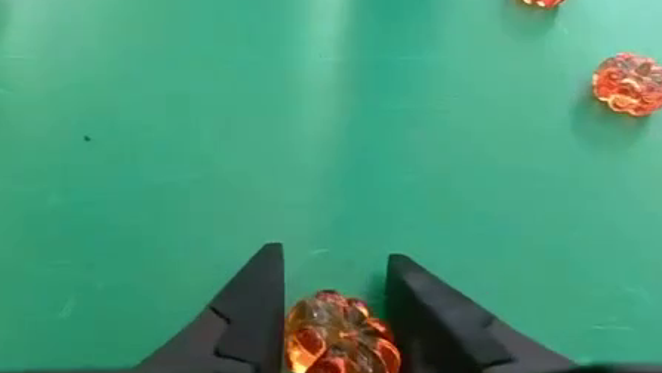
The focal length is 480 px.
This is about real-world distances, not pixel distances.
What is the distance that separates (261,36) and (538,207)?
0.090 metres

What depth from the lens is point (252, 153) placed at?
4.72 inches

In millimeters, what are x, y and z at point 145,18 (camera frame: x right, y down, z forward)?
(-56, -51, 141)

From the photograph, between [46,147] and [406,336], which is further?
[46,147]

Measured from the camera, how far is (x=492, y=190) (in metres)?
0.122

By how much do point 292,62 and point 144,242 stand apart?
0.221 ft

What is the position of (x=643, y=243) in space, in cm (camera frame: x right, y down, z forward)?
(7.3, 1.4, 11.9)

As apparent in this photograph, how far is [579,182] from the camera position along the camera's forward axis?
12.7 cm

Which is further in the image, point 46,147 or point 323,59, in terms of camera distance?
point 323,59

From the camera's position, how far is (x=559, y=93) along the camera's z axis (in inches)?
5.71

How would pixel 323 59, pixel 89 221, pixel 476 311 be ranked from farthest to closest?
pixel 323 59, pixel 89 221, pixel 476 311

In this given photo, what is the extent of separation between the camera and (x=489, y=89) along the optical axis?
0.468ft

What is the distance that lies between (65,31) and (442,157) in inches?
4.42

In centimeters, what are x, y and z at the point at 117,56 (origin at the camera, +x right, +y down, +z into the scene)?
(-6.0, -3.7, 13.1)

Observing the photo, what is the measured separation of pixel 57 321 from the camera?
9.1 centimetres

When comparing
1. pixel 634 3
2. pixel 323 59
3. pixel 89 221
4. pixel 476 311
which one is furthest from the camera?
pixel 634 3

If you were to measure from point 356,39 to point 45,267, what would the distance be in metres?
0.106

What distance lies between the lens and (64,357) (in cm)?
8.8

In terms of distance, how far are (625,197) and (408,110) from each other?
58 millimetres

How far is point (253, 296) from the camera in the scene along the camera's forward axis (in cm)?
8.1

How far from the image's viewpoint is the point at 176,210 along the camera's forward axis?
10.8cm

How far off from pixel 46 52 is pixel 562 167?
143 millimetres

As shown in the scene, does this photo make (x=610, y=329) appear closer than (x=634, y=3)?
Yes
